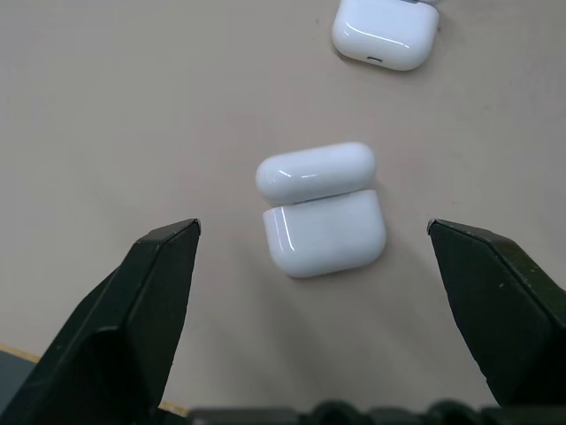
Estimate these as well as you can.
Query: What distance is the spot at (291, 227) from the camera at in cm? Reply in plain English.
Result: I'd say 13.3 cm.
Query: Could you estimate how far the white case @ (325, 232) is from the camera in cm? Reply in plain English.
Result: The white case @ (325, 232) sits about 13.3 cm away.
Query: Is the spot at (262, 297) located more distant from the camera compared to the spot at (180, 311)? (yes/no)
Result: yes
